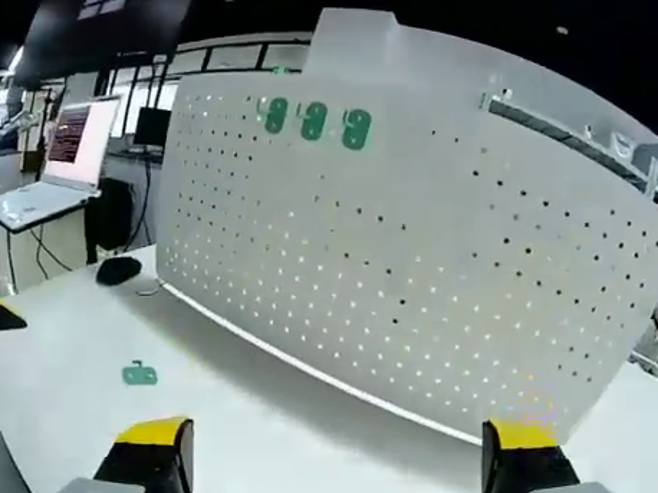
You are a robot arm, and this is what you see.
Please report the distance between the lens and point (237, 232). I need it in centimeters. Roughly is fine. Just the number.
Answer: 40
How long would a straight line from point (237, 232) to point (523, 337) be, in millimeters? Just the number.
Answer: 373
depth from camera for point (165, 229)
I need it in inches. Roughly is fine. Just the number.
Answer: 18
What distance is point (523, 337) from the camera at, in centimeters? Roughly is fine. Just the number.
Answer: 27
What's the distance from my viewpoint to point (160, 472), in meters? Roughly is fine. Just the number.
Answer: 0.06
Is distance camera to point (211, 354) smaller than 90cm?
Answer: yes
